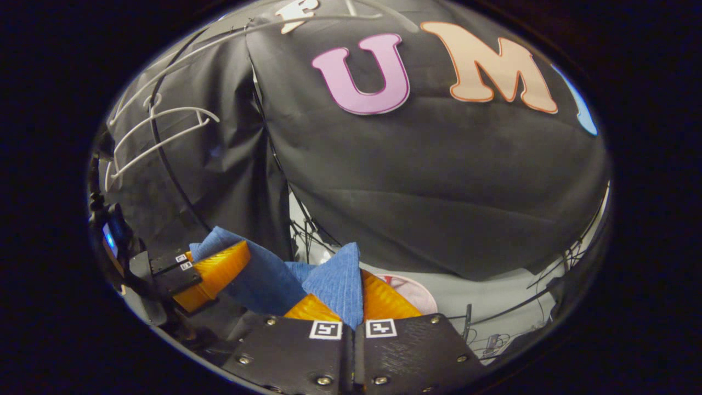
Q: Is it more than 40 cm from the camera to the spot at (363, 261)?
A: yes
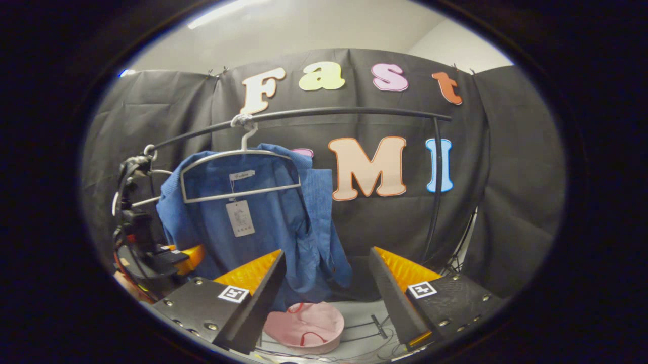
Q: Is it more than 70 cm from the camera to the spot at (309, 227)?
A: no
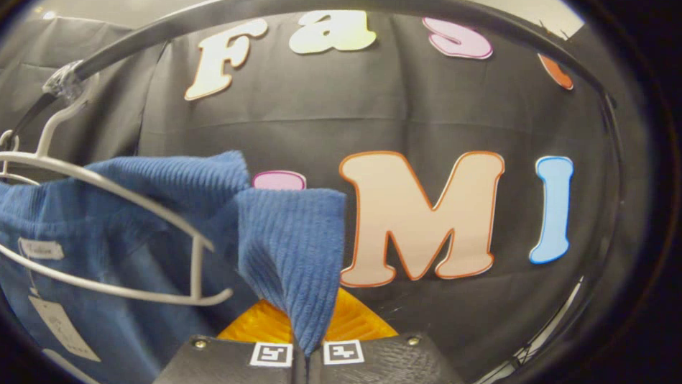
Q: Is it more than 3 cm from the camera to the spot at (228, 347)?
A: yes
